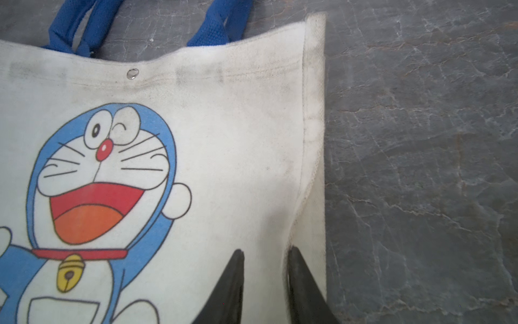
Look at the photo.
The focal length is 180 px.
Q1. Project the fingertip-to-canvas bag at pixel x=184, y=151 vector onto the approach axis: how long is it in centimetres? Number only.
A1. 5.9

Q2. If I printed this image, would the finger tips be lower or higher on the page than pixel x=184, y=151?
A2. lower

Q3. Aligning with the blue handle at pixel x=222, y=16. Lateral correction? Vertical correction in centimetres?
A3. left: 3.6 / up: 11.8

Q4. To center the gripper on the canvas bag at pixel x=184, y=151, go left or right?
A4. left

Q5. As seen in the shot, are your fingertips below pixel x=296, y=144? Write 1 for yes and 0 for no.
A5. 1

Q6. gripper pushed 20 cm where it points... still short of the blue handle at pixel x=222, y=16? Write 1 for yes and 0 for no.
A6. 0

